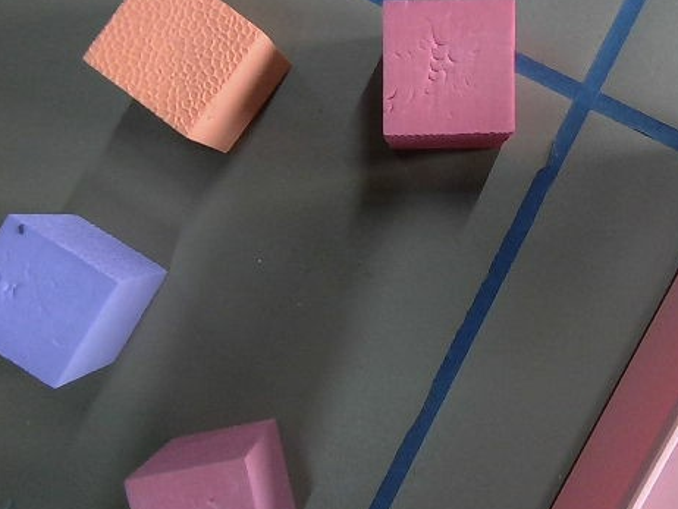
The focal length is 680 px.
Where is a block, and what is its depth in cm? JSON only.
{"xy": [173, 44], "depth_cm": 30.8}
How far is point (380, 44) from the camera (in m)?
0.364
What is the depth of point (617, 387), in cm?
36.5
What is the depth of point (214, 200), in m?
0.370
